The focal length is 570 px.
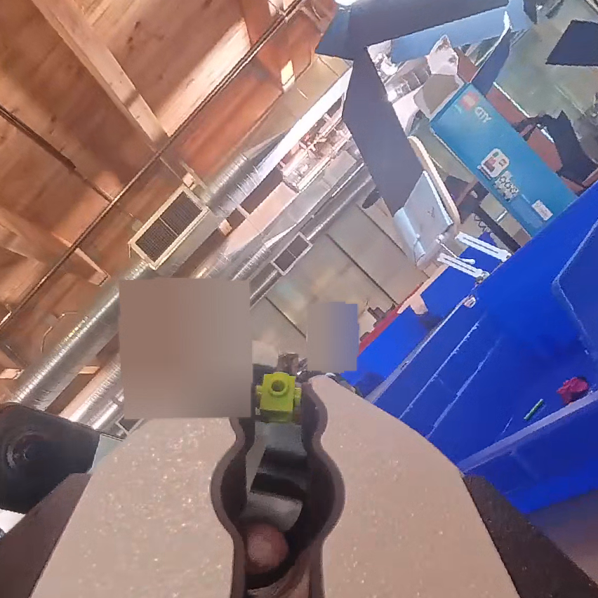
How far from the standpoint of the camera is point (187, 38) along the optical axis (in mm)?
4711

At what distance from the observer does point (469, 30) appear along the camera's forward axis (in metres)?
0.907

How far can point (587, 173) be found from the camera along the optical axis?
4398 millimetres

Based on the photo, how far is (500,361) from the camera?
531 mm
